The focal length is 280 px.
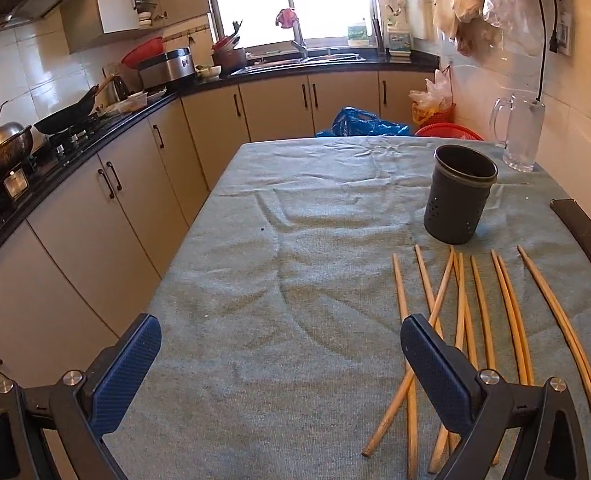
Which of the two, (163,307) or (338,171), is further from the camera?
(338,171)

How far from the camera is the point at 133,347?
3.27 inches

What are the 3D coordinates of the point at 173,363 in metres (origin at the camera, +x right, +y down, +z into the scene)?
(-0.115, 0.119, 0.233)

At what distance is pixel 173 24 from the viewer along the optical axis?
144.9cm

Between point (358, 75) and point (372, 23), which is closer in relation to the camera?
point (358, 75)

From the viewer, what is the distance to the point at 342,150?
1.787ft

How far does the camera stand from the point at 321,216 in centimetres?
38.3

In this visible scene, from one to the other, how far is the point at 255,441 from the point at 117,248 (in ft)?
3.29

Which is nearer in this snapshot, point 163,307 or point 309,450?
point 309,450

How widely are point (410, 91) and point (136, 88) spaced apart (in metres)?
1.70

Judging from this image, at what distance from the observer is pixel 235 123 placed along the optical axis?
146.7 centimetres

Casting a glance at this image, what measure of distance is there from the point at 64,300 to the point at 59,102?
1.12 metres

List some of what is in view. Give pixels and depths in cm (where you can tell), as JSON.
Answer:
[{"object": "long wooden chopsticks", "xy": [463, 319], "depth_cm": 22.8}, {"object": "cloth-covered desk", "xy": [284, 296], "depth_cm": 29.0}, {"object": "clear glass mug", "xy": [520, 135]}, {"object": "dark perforated cylindrical holder", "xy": [458, 194], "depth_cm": 27.4}]

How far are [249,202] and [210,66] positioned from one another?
1.68 meters

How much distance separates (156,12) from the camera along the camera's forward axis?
135.3 centimetres

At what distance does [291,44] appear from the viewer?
1.64 meters

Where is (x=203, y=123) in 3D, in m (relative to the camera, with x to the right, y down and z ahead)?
(-0.526, -0.670, 1.471)

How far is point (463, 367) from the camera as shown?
0.07 metres
